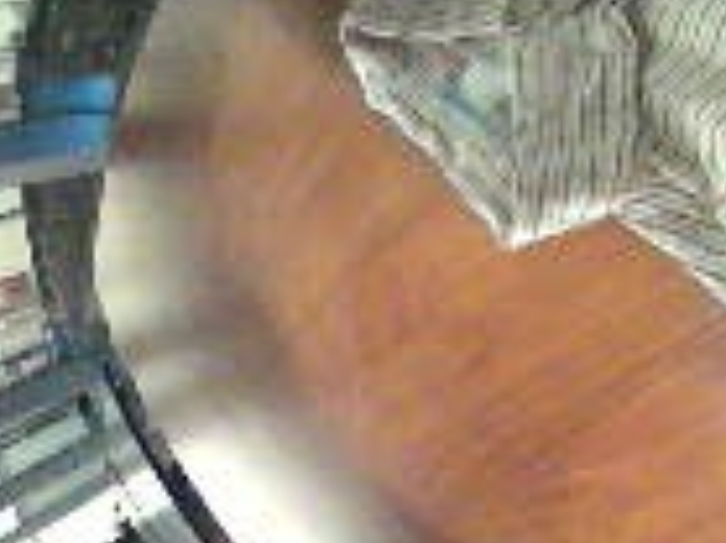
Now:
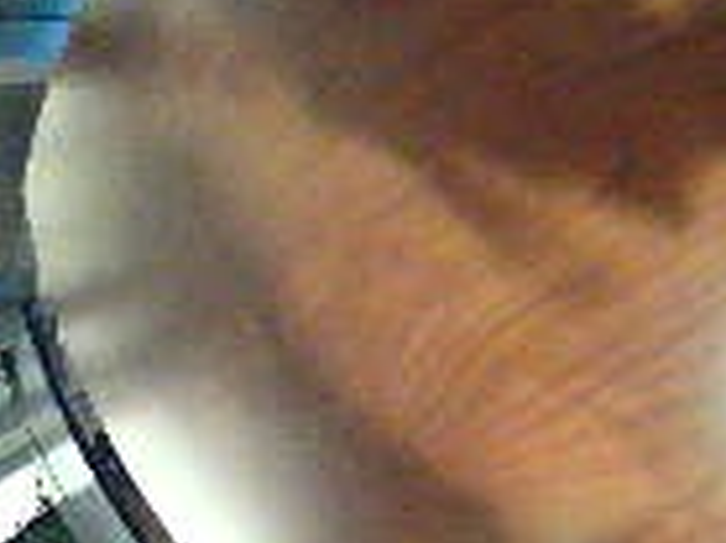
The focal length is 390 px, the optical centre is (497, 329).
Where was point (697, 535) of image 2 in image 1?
out of view
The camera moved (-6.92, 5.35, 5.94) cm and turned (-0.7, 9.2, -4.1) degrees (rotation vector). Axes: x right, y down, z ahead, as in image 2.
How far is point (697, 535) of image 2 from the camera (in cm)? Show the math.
Same point in image 1: out of view, so can't triangulate
Estimated depth ≈ 14.5 cm
